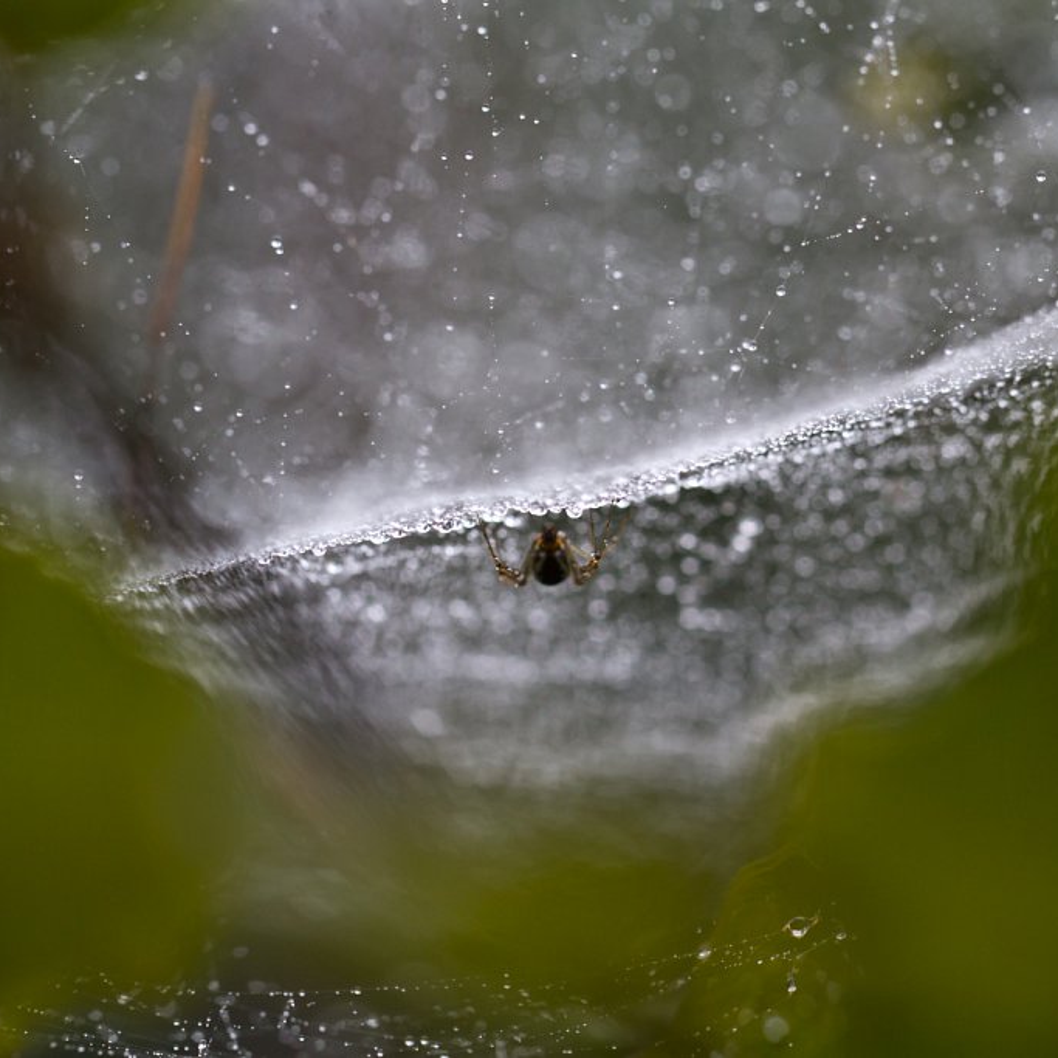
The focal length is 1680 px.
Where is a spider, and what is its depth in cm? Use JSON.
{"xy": [558, 553], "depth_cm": 16.4}
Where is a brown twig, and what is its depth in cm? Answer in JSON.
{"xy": [183, 212], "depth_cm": 16.7}
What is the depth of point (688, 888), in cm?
16.5
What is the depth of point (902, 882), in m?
0.152
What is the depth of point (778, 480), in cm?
16.1
